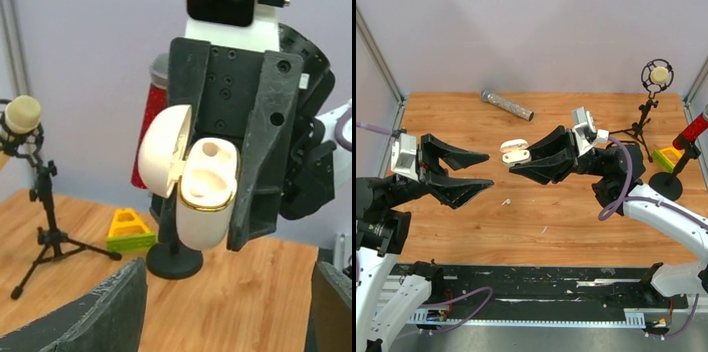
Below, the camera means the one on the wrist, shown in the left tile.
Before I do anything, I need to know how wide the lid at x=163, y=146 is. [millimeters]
Approx. 18 mm.

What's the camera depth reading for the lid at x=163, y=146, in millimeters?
Approx. 163 mm.

